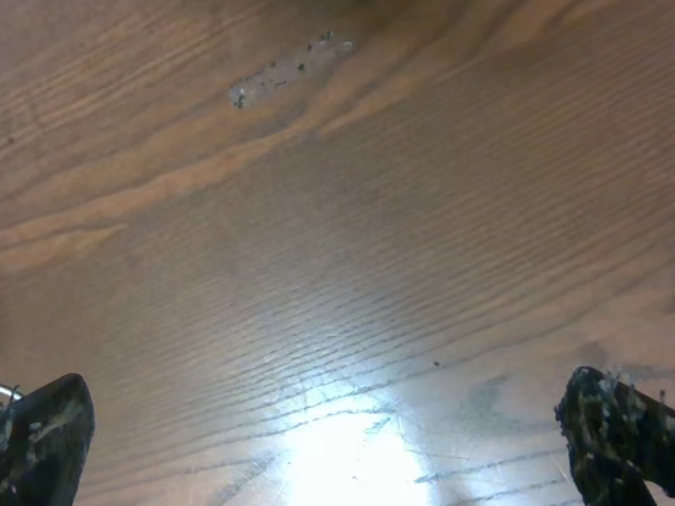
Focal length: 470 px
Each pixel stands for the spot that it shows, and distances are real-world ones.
The segment joining the point at (597, 420) and the point at (639, 165) has a length of twenty-four centimetres.
The point at (639, 165) is at a depth of twenty-eight centimetres.
Seen from the camera, the point at (597, 420) lies at a depth of nine centimetres.
The point at (651, 140) is at a depth of twenty-seven centimetres.
